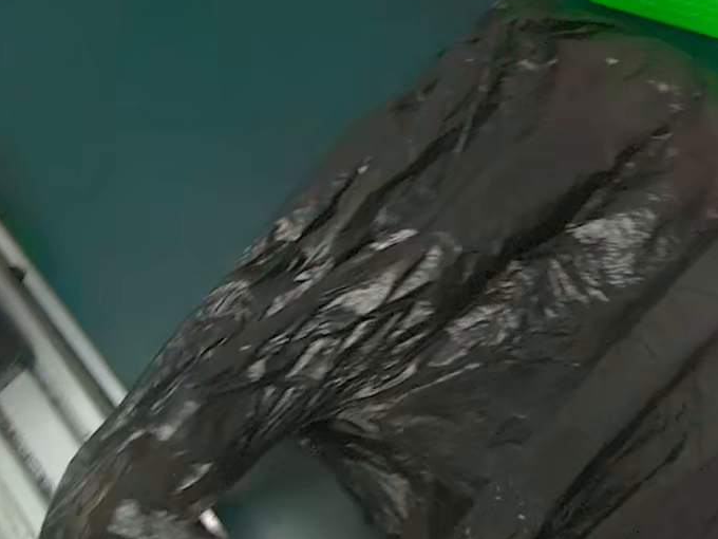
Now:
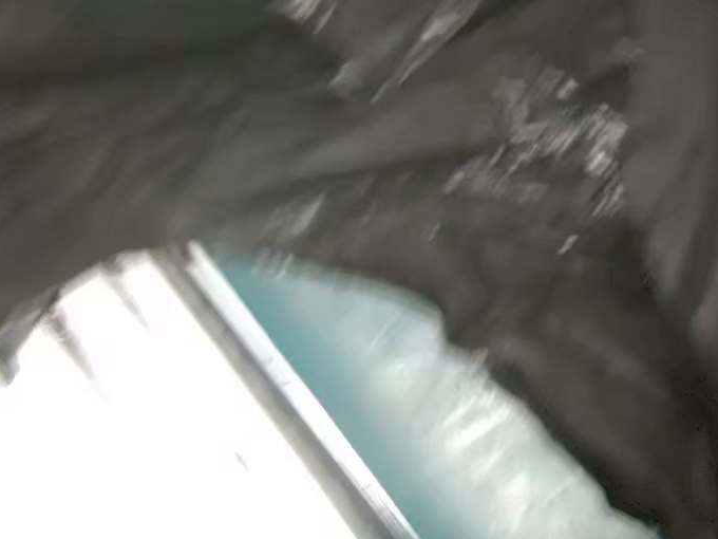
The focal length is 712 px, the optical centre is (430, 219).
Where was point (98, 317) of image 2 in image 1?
[23, 409]
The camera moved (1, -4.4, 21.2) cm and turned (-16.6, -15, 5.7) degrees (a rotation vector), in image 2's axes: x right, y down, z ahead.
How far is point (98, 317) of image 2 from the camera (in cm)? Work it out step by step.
In image 1: (23, 409)
Lens distortion: small, but non-square pixels can throw off triangulation
Estimated depth: about 27.1 cm
